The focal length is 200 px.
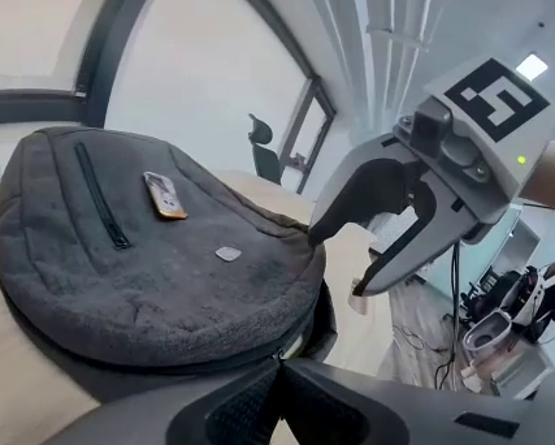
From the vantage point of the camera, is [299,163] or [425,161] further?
[299,163]

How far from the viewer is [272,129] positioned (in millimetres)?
1613

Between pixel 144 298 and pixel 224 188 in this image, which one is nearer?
pixel 144 298

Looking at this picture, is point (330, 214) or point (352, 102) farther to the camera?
point (352, 102)

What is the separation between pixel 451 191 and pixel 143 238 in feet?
0.81

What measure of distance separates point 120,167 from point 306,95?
192.6cm

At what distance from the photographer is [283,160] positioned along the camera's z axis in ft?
6.43

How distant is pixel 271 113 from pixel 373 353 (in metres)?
1.67

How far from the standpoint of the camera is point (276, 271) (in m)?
0.17

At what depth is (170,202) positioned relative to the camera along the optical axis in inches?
8.38

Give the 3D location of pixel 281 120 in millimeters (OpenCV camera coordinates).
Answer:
(34, -887, 1665)

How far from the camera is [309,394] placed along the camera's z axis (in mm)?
64

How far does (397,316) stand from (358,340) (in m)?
1.99

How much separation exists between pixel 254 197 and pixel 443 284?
357.1 cm

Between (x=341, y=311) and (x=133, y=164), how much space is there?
0.31 metres

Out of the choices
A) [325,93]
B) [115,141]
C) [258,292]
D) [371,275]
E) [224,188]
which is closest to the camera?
[371,275]

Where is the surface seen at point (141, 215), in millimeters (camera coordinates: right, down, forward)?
(-137, -12, 177)

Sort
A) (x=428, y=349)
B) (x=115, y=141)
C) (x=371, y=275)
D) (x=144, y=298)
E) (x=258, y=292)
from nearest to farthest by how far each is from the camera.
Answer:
(x=144, y=298)
(x=371, y=275)
(x=258, y=292)
(x=115, y=141)
(x=428, y=349)

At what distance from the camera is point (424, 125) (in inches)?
4.47

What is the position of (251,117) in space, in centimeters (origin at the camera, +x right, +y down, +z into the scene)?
(-16.2, -67.6, 122.7)

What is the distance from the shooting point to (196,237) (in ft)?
0.64

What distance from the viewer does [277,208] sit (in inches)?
22.28

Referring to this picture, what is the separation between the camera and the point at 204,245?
18.5 cm
